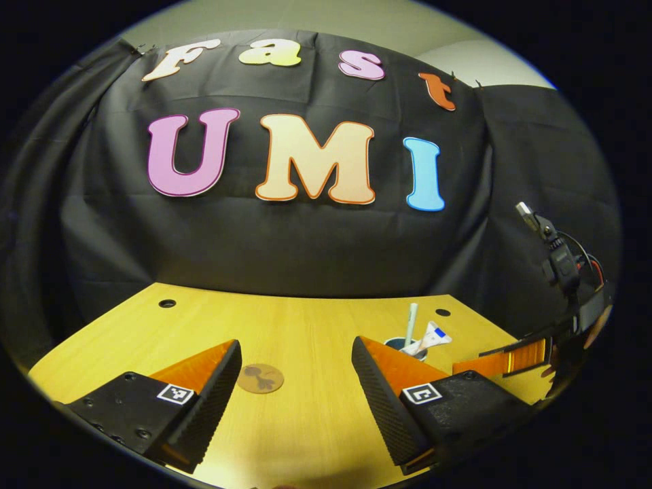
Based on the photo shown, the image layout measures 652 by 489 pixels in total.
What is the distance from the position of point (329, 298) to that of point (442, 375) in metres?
0.605

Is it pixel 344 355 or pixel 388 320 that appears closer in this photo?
pixel 344 355

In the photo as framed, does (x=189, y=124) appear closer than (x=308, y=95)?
Yes

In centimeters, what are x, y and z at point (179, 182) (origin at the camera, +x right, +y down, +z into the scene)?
(-39.8, -20.1, 48.0)

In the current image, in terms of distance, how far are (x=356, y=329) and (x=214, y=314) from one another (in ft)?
1.181

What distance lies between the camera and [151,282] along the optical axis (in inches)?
20.92

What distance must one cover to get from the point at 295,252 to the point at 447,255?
57.8 centimetres

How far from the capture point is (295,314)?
0.540 m

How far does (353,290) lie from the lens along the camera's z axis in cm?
68.4

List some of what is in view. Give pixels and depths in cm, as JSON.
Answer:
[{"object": "coaster", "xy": [260, 379], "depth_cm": 28.7}]

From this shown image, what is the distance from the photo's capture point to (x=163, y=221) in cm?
49.4

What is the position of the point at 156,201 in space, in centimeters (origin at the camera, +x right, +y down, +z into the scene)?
(-48.0, -14.7, 47.4)

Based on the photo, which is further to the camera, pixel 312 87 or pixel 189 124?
pixel 312 87

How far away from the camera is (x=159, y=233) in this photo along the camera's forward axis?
49.8cm

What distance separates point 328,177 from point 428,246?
441mm

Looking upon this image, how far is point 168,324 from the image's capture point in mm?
371

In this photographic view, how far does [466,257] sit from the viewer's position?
2.561ft

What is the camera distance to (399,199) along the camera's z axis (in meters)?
0.652
